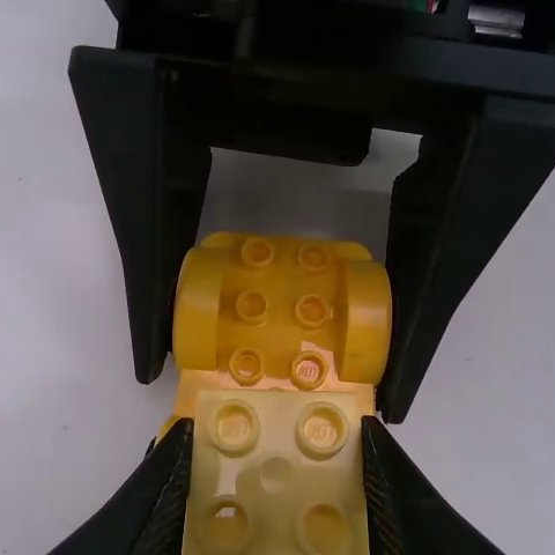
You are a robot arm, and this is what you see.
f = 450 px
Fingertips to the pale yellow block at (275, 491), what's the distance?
approximately 0.4 inches
